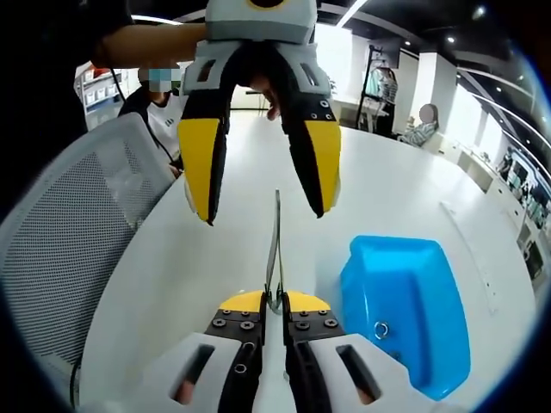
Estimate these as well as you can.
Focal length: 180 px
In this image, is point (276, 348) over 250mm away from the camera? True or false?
false

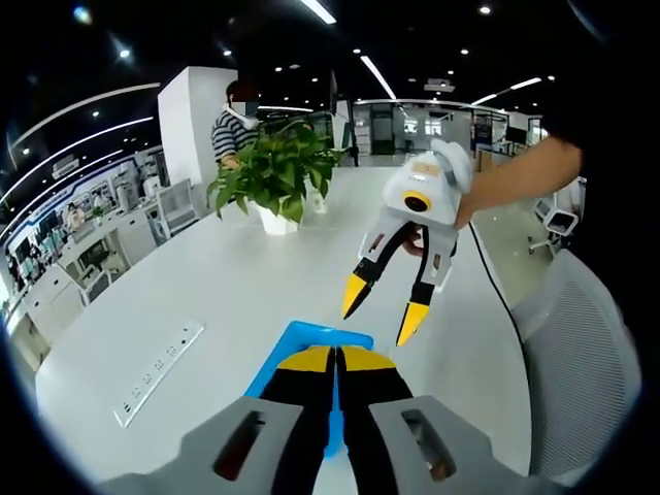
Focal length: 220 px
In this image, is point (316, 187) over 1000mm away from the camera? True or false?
false

